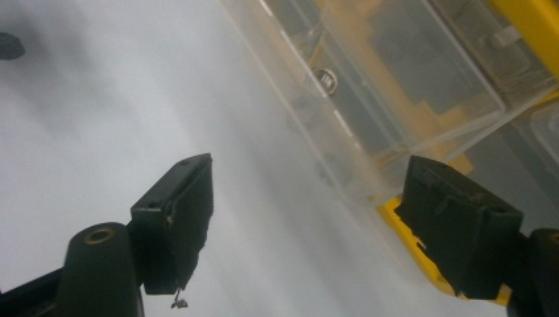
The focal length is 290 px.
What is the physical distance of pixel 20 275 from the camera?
25.1 centimetres

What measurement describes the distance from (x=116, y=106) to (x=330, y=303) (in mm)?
293

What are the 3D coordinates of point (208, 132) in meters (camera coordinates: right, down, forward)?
(-0.073, -0.026, 0.301)

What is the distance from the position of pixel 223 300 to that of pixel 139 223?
0.765 ft

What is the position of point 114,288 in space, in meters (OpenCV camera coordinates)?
(-0.029, 0.023, 0.050)

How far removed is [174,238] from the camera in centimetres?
7.0

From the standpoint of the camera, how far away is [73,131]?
28.3 cm

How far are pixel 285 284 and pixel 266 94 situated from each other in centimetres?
19.9

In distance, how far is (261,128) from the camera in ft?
1.016

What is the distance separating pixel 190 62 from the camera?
31.5cm

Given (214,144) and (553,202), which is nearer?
(553,202)

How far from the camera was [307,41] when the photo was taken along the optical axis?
269mm

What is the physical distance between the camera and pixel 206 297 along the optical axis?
10.49 inches

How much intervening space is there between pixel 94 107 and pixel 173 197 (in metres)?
0.278

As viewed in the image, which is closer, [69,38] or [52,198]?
[52,198]

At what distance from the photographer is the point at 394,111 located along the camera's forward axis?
20.9 cm
